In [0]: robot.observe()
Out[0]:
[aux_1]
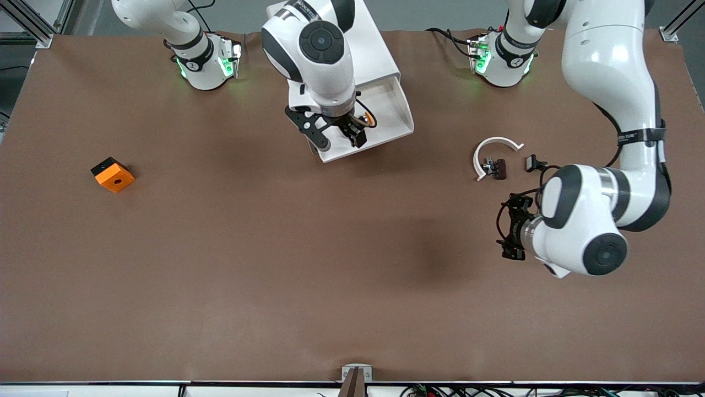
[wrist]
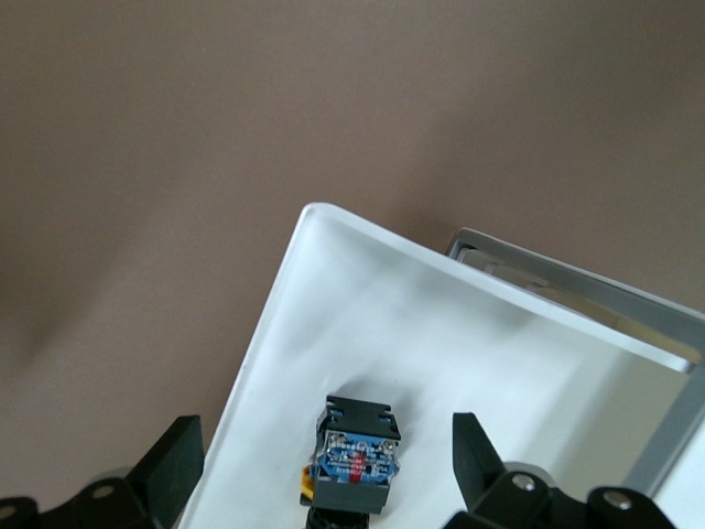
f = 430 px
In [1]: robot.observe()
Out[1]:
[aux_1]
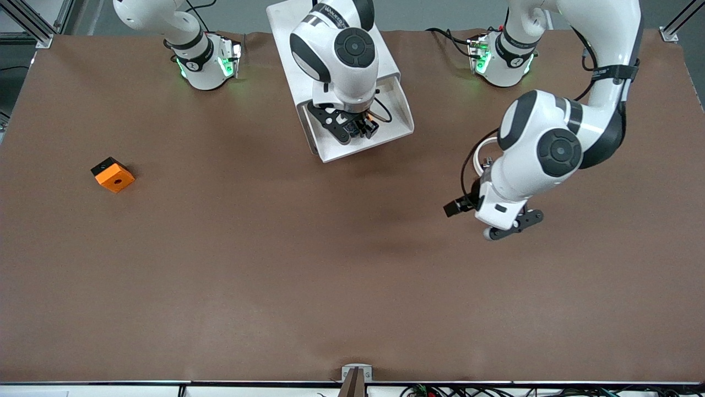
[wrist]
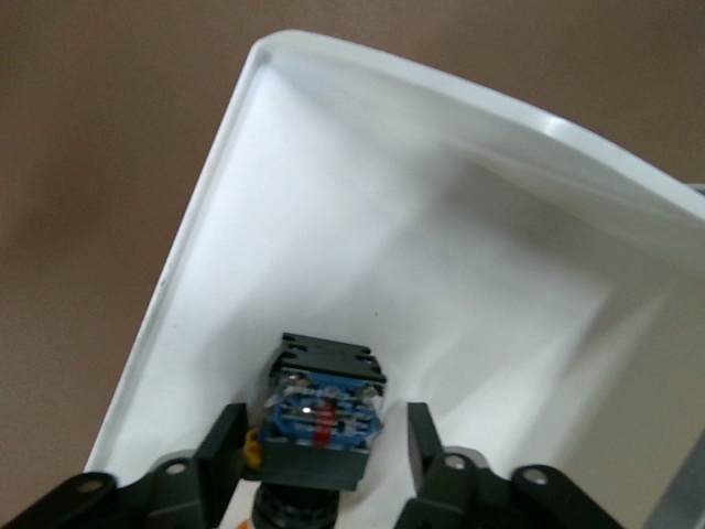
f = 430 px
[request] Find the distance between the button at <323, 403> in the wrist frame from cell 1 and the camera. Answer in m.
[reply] 0.132 meters.
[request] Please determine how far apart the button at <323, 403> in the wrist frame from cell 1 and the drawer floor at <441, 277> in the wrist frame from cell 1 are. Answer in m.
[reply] 0.062 meters.
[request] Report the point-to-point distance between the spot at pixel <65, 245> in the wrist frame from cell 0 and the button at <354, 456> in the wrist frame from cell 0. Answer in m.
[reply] 0.344 meters.
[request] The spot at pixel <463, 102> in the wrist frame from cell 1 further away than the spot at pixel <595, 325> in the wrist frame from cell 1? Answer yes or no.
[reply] No.
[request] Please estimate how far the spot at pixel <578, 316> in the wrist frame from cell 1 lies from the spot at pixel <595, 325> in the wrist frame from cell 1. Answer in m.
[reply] 0.008 meters.
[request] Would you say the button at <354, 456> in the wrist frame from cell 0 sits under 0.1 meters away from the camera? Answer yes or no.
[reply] No.
